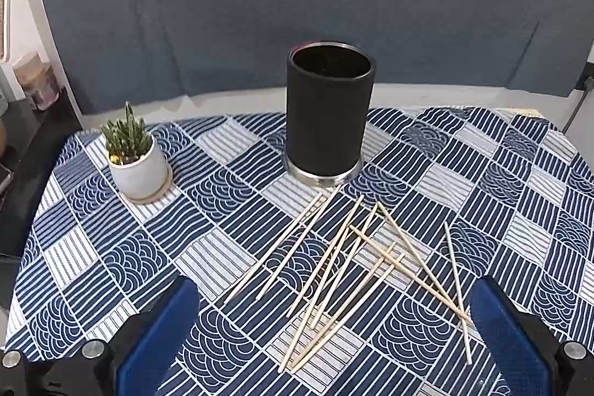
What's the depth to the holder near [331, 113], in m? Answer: 0.378 m.
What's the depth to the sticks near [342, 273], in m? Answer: 0.371 m.
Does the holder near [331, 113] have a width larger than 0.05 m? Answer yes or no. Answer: Yes.
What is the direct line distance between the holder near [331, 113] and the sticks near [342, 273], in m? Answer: 0.182 m.
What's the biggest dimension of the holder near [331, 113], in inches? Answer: 7.7 in.
